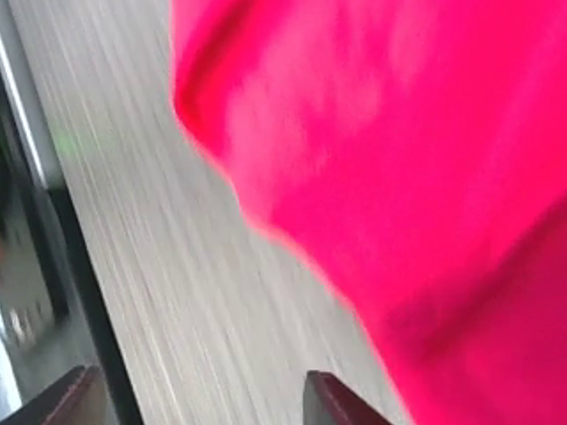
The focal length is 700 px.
Should the end effector go left or right so it's aligned with the red cloth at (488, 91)? Use a full sentence.
Relative to my fingers, the red cloth is on my right.
Camera distance of the red cloth in millimetres? Use a full sentence.
The distance from the camera to the red cloth is 139 millimetres.
